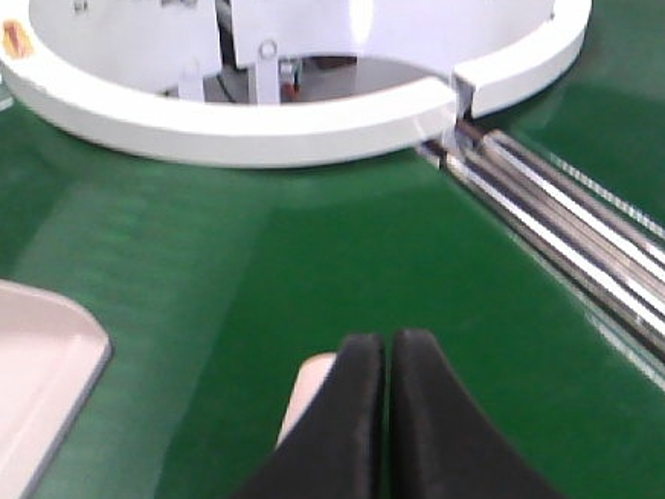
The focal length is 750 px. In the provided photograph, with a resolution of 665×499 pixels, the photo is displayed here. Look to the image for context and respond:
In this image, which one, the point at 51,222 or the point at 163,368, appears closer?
the point at 163,368

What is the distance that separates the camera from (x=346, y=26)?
1.114 meters

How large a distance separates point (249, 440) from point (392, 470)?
0.337 m

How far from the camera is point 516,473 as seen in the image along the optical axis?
3.23 inches

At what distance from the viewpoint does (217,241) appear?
55.6cm

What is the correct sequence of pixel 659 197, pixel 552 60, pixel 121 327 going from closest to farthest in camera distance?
pixel 121 327
pixel 659 197
pixel 552 60

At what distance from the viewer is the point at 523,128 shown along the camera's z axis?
2.222 feet

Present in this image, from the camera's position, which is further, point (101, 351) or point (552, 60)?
point (552, 60)

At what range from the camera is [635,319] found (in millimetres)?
501

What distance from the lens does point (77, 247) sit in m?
0.553

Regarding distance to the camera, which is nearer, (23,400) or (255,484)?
(255,484)

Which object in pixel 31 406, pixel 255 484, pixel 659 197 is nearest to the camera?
pixel 255 484

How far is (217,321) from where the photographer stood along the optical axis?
19.72 inches

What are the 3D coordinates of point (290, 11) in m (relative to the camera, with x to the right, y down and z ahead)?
(-0.062, -0.353, 1.106)

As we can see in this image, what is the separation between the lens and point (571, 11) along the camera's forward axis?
2.506 feet

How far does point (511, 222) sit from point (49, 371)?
0.338 meters

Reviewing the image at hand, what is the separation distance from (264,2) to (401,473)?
106.3 centimetres

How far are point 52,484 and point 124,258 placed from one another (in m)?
0.172

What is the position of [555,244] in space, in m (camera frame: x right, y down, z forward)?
(0.168, -0.003, 0.559)

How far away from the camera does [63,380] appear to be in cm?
46.2

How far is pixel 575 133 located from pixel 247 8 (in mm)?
590

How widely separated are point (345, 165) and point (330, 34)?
0.567 m

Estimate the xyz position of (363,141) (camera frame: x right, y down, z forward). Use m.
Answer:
(0.026, -0.089, 0.615)
